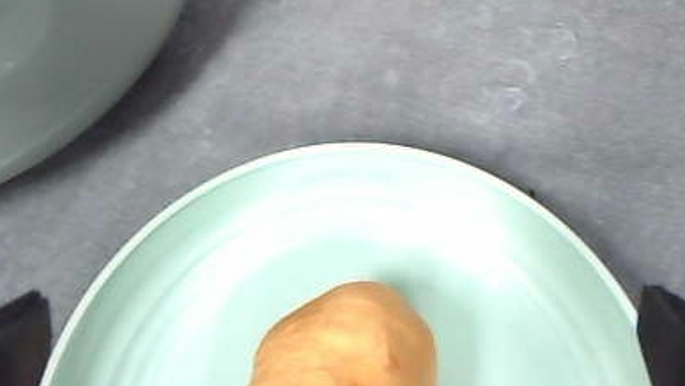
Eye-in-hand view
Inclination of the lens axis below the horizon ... 67 deg
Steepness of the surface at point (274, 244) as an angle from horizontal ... 23 deg
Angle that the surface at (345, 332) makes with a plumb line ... 75 deg
